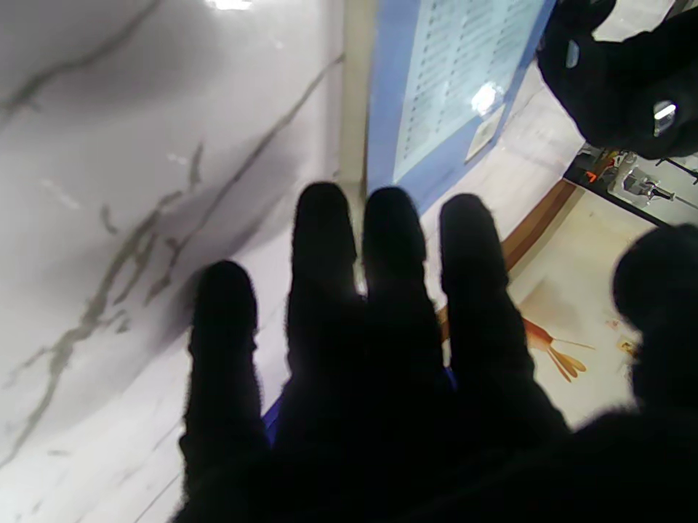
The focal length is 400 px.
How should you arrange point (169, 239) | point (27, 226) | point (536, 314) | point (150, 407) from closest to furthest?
point (27, 226)
point (169, 239)
point (150, 407)
point (536, 314)

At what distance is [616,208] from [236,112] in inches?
31.29

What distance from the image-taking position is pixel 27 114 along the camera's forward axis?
0.066 m

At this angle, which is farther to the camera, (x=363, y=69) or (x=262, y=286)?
(x=262, y=286)

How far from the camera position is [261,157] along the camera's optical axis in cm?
12.5

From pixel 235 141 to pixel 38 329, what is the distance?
0.067m

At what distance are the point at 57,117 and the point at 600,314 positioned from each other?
71.9cm

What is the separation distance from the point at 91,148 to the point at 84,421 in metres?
0.094

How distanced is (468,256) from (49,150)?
0.307 feet

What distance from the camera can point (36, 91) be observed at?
0.066m

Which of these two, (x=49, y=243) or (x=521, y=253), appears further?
(x=521, y=253)

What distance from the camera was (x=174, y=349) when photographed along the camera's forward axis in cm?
14.7

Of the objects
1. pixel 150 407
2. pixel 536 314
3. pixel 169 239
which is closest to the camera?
pixel 169 239

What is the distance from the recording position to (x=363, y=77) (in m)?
0.124

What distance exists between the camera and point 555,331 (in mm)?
614

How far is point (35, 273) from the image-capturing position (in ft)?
0.276

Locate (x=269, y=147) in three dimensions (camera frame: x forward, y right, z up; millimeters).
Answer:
(125, -25, 36)

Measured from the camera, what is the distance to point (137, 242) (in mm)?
103

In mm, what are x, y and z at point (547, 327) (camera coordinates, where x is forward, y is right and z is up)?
(620, 311, -104)

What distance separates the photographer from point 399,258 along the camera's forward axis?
0.367ft

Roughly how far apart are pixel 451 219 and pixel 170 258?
0.083 metres

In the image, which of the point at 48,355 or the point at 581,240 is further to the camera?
the point at 581,240

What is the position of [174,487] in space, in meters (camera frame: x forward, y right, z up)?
(0.226, -0.100, -0.129)
